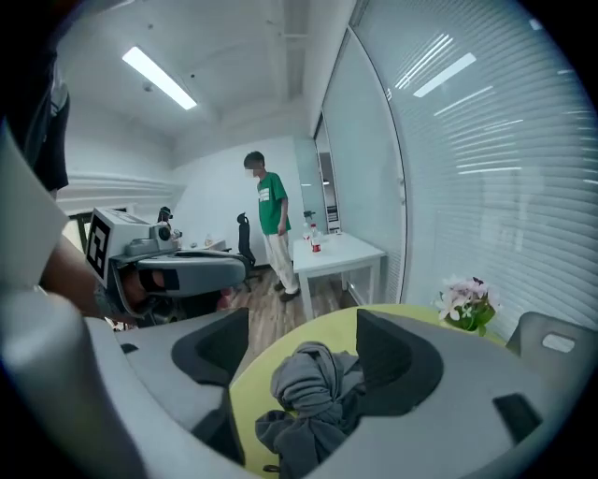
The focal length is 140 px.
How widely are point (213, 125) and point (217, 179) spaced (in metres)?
1.189

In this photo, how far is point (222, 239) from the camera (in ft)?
8.685

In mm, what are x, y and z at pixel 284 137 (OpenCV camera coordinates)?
(-300, -1926, 2304)

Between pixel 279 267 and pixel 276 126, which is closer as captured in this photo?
pixel 279 267

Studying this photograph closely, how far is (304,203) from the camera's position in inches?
101.98

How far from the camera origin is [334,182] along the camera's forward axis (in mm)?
1597

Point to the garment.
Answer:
(313,388)

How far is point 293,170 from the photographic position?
245.3 cm

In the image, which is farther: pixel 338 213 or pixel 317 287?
pixel 317 287

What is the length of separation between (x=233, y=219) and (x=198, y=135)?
6.624ft

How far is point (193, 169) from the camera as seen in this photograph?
233.0cm

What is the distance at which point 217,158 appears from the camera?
2317mm

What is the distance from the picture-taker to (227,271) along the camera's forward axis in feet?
0.382

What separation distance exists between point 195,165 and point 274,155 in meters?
1.668

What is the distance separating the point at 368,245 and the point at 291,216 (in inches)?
71.70

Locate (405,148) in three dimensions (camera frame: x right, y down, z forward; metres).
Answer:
(0.499, -0.441, 0.512)

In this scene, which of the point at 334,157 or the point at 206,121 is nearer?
the point at 334,157

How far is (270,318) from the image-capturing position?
1.521 metres
